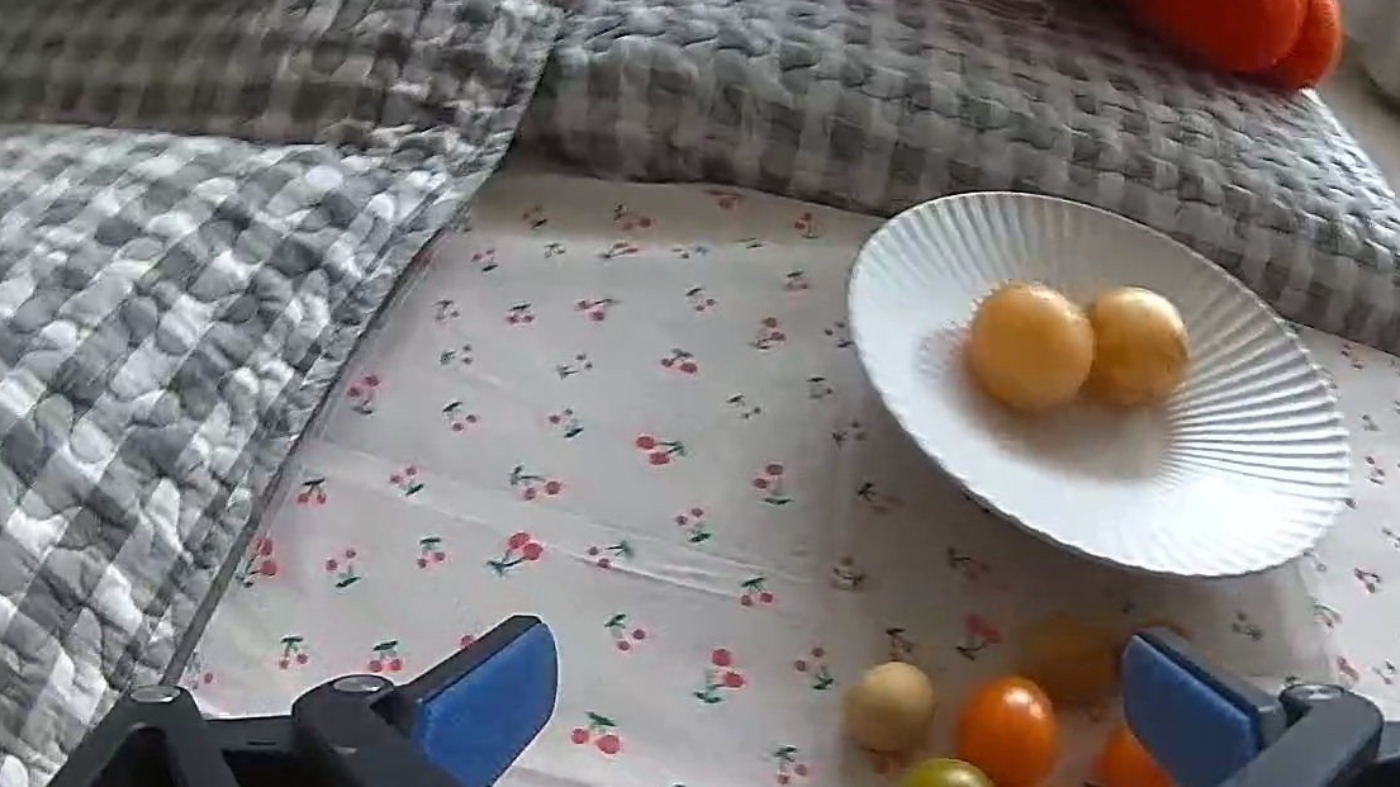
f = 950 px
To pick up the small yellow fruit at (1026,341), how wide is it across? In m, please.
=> ~0.049 m
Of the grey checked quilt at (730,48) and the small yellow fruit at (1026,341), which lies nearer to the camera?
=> The small yellow fruit
